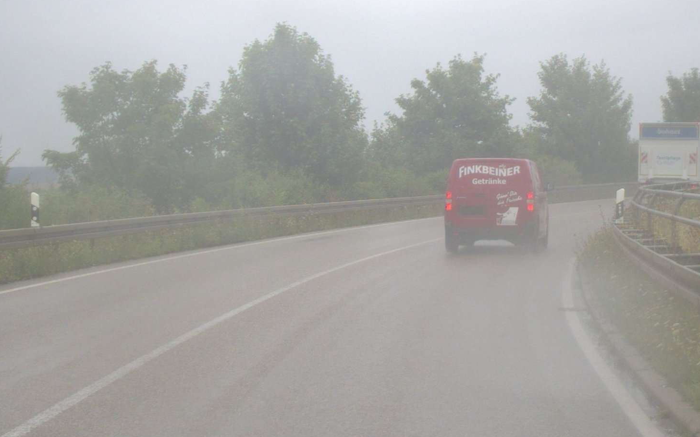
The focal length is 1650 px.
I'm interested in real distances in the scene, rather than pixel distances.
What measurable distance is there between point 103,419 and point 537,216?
22.0m

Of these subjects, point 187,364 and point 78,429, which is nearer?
point 78,429

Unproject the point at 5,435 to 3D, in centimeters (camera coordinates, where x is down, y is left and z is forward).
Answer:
(126, 202, 970)

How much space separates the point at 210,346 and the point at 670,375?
4.55 meters

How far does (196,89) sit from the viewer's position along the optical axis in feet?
148

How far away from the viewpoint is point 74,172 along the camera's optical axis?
149 feet

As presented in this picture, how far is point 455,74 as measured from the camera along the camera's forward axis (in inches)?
2990

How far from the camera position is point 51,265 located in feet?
81.7

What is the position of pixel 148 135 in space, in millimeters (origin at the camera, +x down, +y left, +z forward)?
(-2160, 5248, 42980)

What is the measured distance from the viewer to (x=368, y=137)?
57.0 m

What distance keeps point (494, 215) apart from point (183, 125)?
44.5 feet

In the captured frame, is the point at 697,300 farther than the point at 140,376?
Yes

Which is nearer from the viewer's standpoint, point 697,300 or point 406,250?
point 697,300

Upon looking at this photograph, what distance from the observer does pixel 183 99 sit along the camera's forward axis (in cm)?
4388

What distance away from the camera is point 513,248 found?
104 ft

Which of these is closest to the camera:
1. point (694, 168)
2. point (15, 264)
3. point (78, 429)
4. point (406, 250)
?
point (78, 429)

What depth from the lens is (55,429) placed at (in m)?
10.0

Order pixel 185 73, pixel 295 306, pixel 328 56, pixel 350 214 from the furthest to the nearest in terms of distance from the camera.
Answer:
pixel 328 56, pixel 350 214, pixel 185 73, pixel 295 306

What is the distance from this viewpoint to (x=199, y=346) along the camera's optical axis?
1475cm

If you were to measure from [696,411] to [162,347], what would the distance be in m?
6.01

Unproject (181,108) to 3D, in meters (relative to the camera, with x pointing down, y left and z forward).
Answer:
(-2.85, 4.41, 43.15)

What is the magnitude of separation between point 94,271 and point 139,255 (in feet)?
13.5

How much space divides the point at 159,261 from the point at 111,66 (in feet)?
55.3
